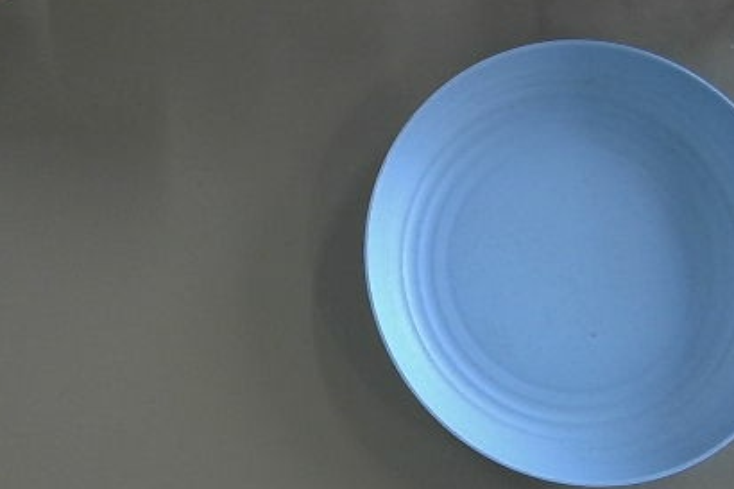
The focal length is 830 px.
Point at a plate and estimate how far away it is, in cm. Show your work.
Pixel: (591, 262)
Opposite edges: (587, 40), (587, 486)
Apparent span = 486 - 40 = 446 px
Physical span: about 22.6 cm
Distance = focal length * physical span / apparent span = 830 * 22.6 / 446 = 42.1 cm
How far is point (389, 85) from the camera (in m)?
0.445
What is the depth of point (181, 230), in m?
0.425
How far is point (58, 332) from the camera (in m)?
0.414
